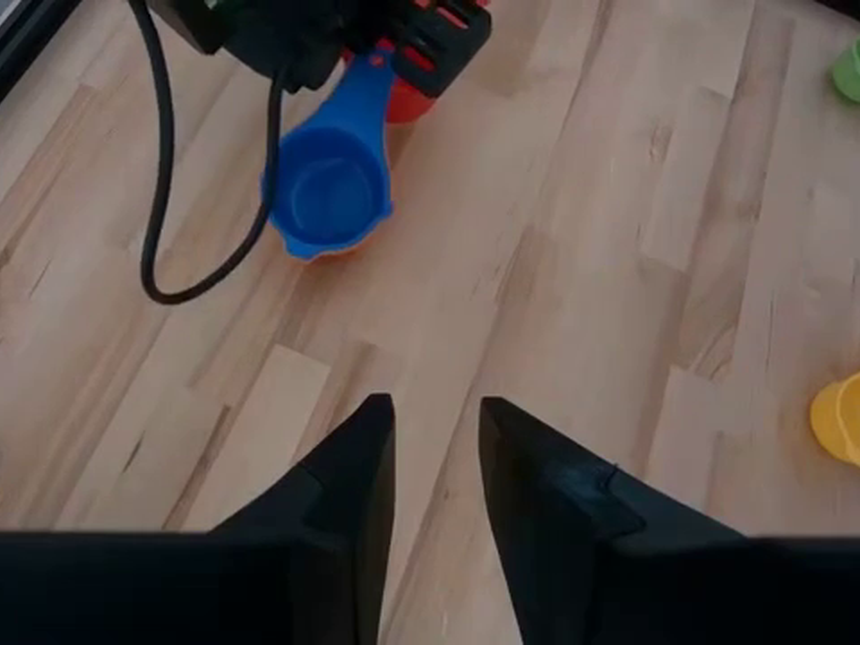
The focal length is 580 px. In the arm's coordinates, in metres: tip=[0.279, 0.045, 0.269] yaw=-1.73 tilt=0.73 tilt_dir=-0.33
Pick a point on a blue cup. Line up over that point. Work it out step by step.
Blue cup: pixel (332, 199)
Spot straight below the gripper: (346, 516)
Error right in the picture ≈ -0.019 m
Error up in the picture ≈ 0.174 m
Picture right, in the arm's axes = (cos(yaw), sin(yaw)) = (cos(-1.73), sin(-1.73)) = (-0.159, -0.987)
Picture up, in the arm's axes = (-sin(yaw), cos(yaw)) = (0.987, -0.159)
Move = error right * picture right + error up * picture up = -0.019 * (-0.159, -0.987) + 0.174 * (0.987, -0.159) = (0.175, -0.009) m
Target = tip + move = (0.279, 0.045) + (0.175, -0.009) = (0.454, 0.036) m
Length of the move = sqrt(0.175^2 + (-0.009)^2) = 0.175 m
Lined up to begin with (within 0.02 m)? 0.175 >= 0.02, so no
